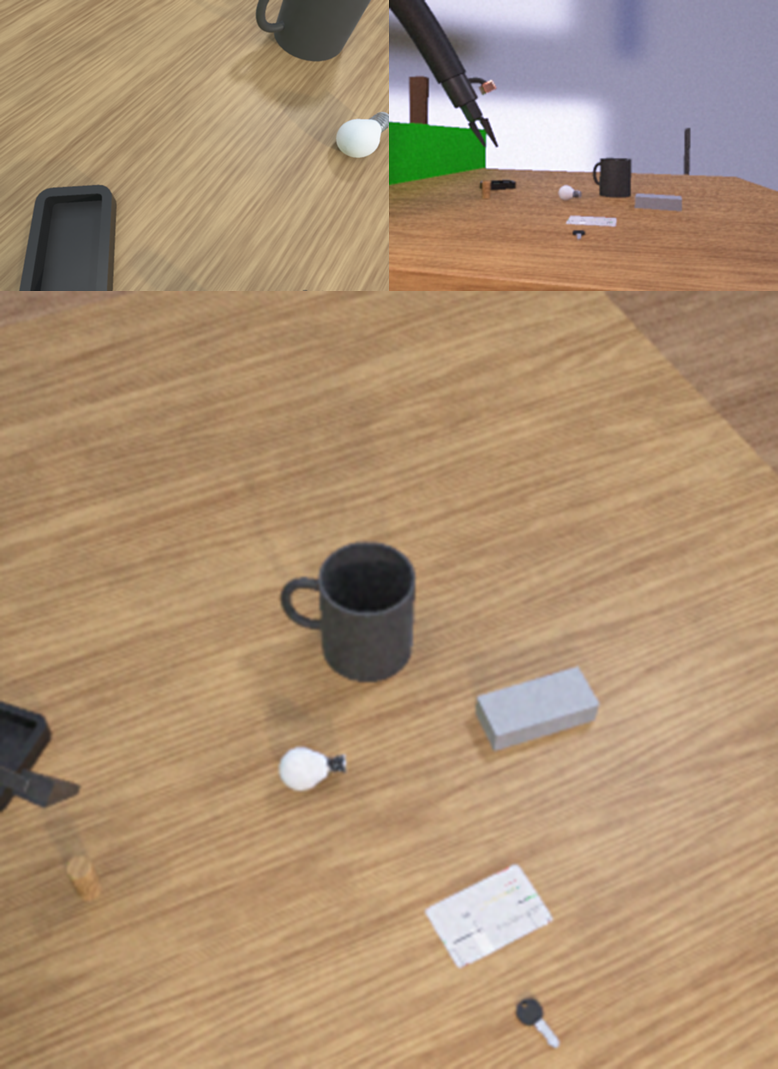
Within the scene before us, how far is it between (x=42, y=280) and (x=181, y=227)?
0.365 ft

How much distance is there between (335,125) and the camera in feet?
1.026

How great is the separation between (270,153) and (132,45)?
0.652 ft

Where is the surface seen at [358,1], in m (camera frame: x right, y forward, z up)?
(0.152, 0.290, 0.134)

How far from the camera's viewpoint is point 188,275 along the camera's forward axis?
24.2cm

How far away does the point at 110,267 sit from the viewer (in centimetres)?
23.1

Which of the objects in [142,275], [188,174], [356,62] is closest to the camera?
[142,275]

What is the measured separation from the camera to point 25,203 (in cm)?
26.6

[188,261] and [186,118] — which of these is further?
[186,118]

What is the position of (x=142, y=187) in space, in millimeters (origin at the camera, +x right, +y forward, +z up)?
(-46, 276, -37)

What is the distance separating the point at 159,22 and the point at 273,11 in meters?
0.145

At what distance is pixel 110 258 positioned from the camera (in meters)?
0.233

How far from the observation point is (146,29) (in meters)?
0.373

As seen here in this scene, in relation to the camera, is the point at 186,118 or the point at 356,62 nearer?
the point at 186,118

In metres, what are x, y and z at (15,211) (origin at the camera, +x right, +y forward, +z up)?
(-0.150, 0.263, -0.055)

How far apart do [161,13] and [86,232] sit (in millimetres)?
275

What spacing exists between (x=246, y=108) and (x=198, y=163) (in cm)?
8.0

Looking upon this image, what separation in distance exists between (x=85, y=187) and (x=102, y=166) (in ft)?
0.116

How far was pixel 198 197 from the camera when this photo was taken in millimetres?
272

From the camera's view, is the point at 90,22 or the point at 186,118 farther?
the point at 90,22

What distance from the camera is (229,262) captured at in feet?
0.810

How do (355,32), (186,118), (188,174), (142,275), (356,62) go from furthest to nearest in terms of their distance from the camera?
(355,32) > (356,62) > (186,118) > (188,174) > (142,275)

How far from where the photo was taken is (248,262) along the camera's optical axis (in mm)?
247
